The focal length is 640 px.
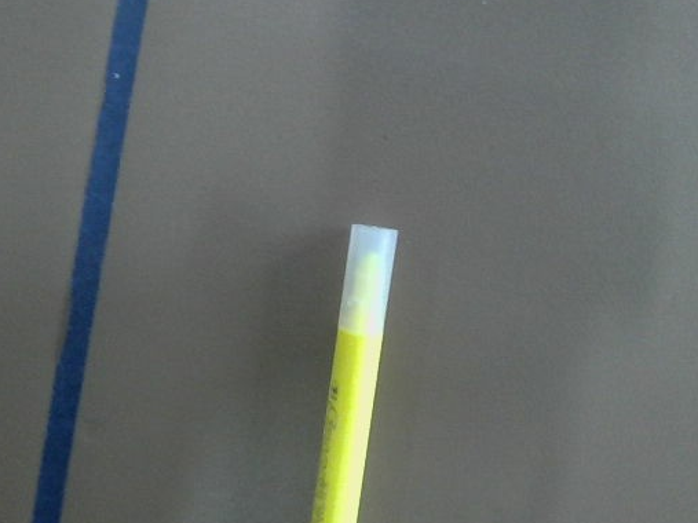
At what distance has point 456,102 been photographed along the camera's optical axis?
218 millimetres

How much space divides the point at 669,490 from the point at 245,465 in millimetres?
153

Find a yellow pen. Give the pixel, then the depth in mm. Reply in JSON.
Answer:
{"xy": [353, 427], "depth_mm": 220}

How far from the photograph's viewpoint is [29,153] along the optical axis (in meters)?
0.21

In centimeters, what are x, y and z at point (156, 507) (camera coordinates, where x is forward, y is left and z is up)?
(22.9, 6.9, -8.8)

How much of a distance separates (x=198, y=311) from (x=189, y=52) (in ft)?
0.29

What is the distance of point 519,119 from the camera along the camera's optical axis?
0.719 feet

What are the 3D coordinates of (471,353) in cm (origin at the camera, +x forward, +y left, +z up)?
(22.8, -4.3, -3.2)

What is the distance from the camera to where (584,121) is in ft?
0.72

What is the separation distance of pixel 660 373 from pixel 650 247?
0.05m

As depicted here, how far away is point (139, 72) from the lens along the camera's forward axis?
0.698 feet

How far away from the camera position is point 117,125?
0.21 m

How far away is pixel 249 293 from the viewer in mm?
223

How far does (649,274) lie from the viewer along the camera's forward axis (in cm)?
22.7

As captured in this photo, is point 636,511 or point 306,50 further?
point 636,511

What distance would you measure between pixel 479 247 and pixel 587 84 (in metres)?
0.07
